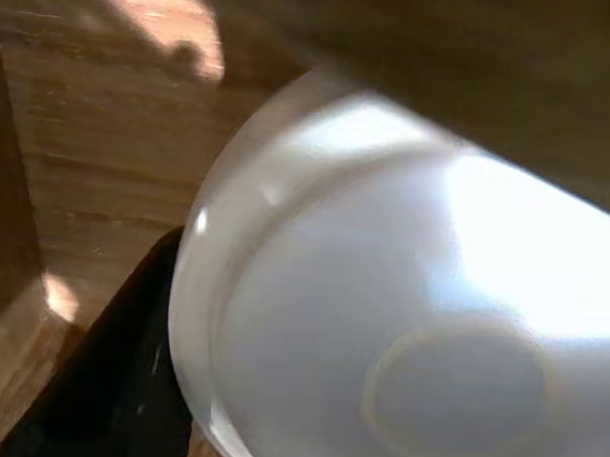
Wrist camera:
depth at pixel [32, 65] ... 0.137 m
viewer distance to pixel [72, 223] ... 0.160 m
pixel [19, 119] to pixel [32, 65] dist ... 0.014 m
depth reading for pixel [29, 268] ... 0.163 m
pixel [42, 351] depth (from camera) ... 0.171 m
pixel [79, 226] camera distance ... 0.160 m
